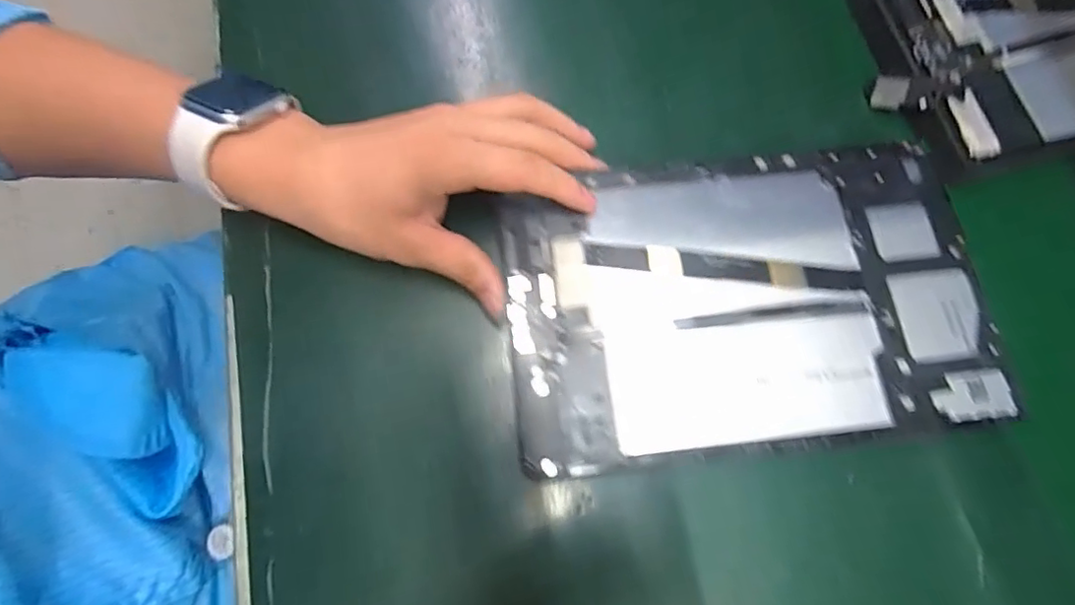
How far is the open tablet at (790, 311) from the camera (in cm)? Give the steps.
Edges: (508, 338), (976, 274)
Actual size ≈ 24.0 cm
Apparent size = √((976 − 508)² + (338 − 274)²) = 472 px
Focal length ≈ 590 px
Depth = focal length × actual size ÷ apparent size = 590 × 24.0 ÷ 472 = 30.0 cm
